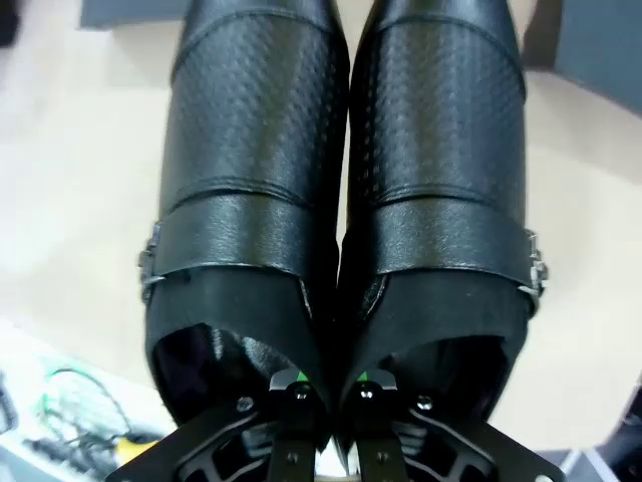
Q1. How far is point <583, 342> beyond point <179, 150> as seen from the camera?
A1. 8.1 inches.

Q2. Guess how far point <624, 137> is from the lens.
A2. 10.6 inches.

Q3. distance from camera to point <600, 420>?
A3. 13.0 inches.

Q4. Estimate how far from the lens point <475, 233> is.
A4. 3.7 inches.

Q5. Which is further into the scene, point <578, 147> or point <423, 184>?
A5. Point <578, 147>.

